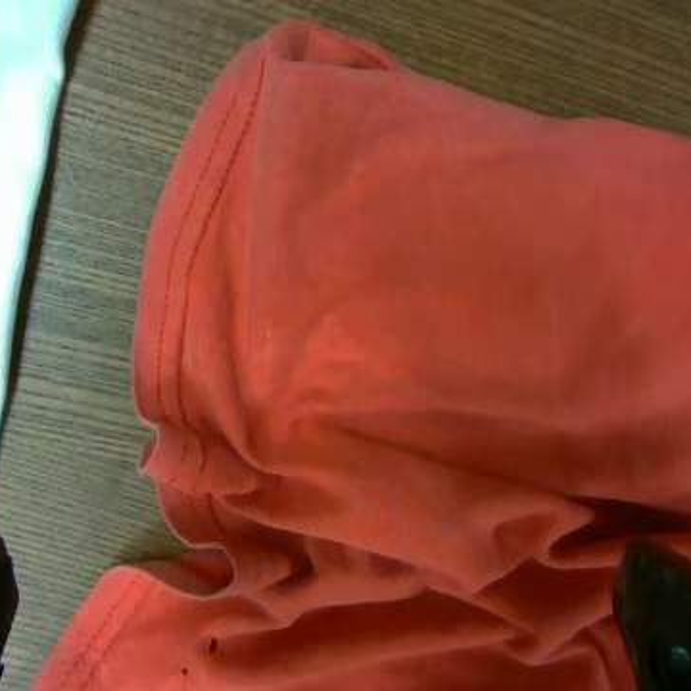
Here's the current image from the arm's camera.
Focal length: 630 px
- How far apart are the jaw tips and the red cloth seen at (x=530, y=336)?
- approximately 0.122 m
